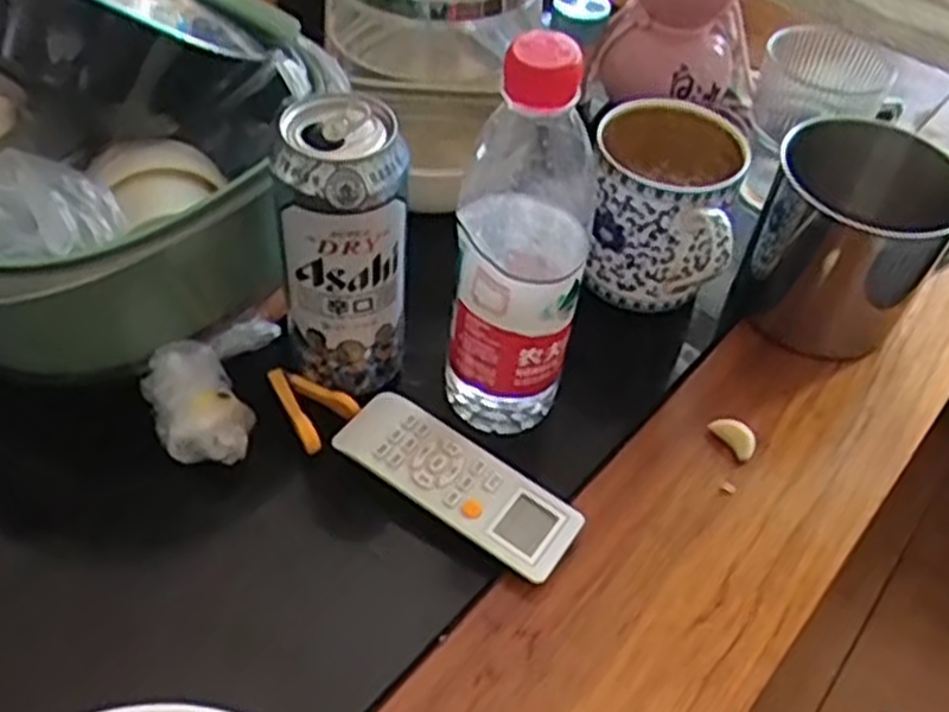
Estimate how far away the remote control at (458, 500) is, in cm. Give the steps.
Edges: (356, 415), (563, 552)
Physical size across the view: about 13.3 cm
Size in pixels = sqrt((563 - 356)^2 + (552 - 415)^2) = 248 px
Focal length: about 900 px
Depth = focal length * physical size / size in pixels = 900 * 13.3 / 248 = 48.3 cm
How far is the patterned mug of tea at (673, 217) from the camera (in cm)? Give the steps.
Edges: (667, 98), (667, 312)
Physical size across the view: about 13.5 cm
Size in pixels = 312 - 98 = 214 px
Depth = focal length * physical size / size in pixels = 900 * 13.5 / 214 = 56.8 cm
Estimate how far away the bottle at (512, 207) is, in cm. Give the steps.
Edges: (547, 30), (497, 435)
Physical size across the view: about 20.4 cm
Size in pixels = sqrt((547 - 497)^2 + (435 - 30)^2) = 408 px
Depth = focal length * physical size / size in pixels = 900 * 20.4 / 408 = 45.0 cm
